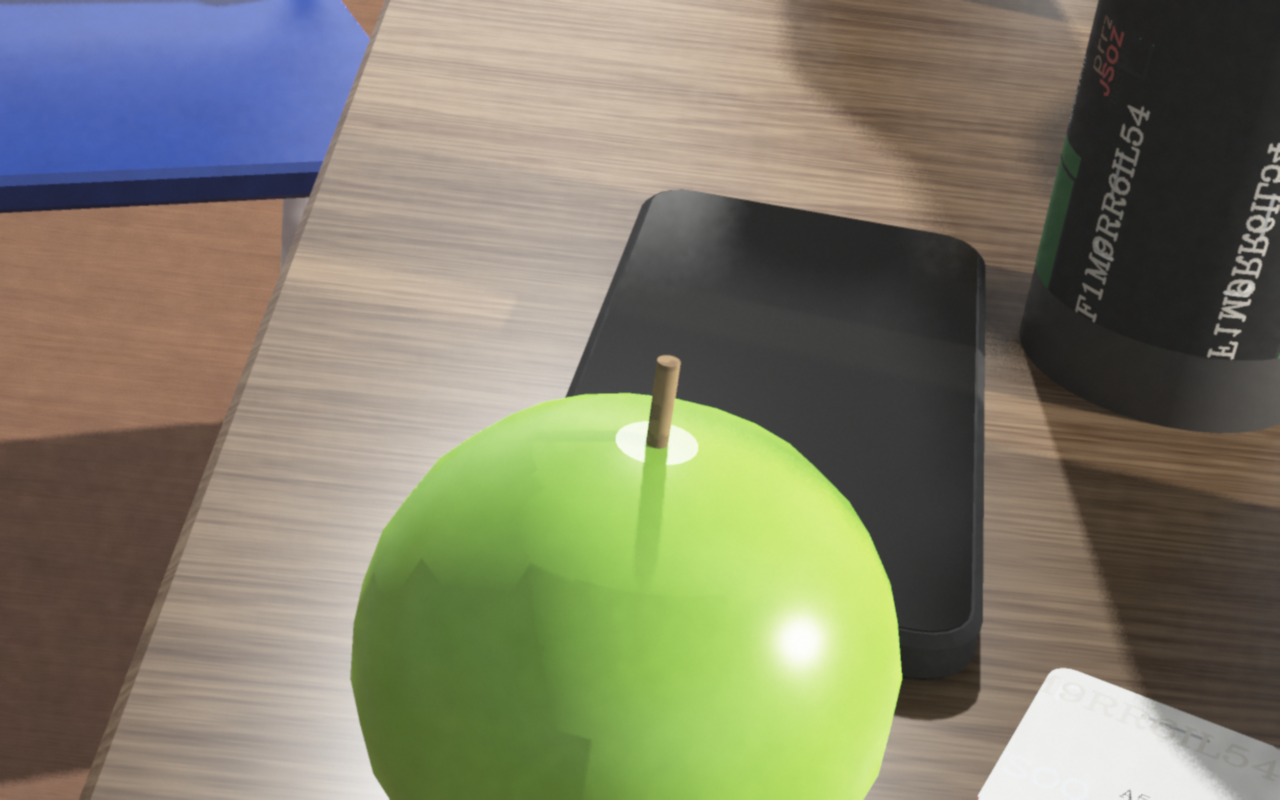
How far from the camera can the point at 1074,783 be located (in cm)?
26.4

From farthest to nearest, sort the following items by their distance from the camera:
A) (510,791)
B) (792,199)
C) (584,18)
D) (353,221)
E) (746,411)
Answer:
(584,18), (792,199), (353,221), (746,411), (510,791)

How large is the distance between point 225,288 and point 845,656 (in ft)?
7.09

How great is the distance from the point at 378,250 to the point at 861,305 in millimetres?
93

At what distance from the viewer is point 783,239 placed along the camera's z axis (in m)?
0.39

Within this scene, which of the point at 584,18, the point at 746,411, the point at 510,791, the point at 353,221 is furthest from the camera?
the point at 584,18

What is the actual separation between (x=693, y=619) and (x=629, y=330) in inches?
5.88

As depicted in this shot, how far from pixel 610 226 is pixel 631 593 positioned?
0.21 metres

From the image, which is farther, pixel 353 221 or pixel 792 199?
pixel 792 199

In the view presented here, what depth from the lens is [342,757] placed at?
0.827 feet

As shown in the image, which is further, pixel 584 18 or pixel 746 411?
pixel 584 18

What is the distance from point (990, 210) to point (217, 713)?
235 millimetres

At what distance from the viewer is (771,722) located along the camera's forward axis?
0.663 feet

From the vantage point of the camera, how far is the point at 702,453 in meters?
0.21

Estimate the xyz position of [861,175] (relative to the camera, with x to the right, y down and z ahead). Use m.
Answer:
(0.049, -0.050, 0.442)

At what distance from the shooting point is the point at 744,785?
7.96 inches

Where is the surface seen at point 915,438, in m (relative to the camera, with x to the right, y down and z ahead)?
(0.045, 0.006, 0.325)

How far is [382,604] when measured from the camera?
21.4 cm

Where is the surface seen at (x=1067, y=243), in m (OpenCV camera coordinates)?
(0.077, -0.028, 0.358)

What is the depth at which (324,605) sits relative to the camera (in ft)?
0.92

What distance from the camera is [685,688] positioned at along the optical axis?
0.652 ft
